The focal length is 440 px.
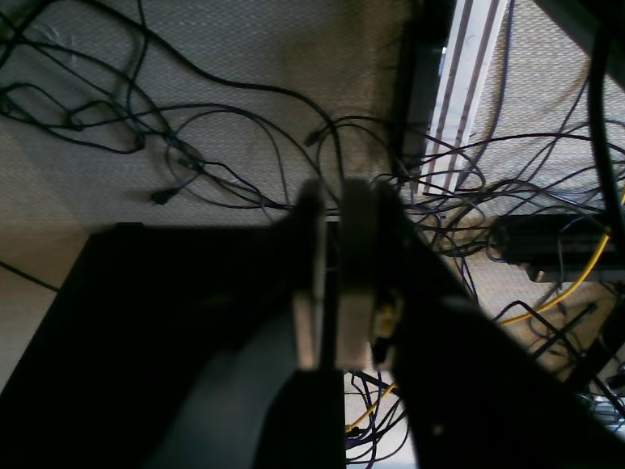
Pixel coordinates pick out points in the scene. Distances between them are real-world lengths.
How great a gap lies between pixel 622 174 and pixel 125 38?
777 mm

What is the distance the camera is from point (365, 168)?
70.6 centimetres

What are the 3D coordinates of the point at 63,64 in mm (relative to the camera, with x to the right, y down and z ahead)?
(-345, -237, 635)

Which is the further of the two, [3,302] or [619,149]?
[3,302]

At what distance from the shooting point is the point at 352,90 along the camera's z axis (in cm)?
62.1

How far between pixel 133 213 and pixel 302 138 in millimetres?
358

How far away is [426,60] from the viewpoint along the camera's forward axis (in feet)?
1.873

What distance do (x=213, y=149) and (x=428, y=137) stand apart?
1.099ft

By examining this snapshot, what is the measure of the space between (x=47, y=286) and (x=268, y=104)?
25.47 inches

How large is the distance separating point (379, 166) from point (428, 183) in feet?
0.305

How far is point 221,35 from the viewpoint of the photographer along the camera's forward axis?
588mm

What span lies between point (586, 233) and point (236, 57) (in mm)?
661

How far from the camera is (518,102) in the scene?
621 mm

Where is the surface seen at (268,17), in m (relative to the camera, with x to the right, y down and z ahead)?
(-0.055, -0.276, 0.566)

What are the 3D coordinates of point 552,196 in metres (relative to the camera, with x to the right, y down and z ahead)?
(0.413, -0.066, 0.729)

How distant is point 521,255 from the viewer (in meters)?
0.794

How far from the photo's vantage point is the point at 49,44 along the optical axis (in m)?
0.617

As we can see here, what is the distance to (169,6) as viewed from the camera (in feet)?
1.870

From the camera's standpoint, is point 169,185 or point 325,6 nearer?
point 325,6

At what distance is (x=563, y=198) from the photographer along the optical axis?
0.731 m
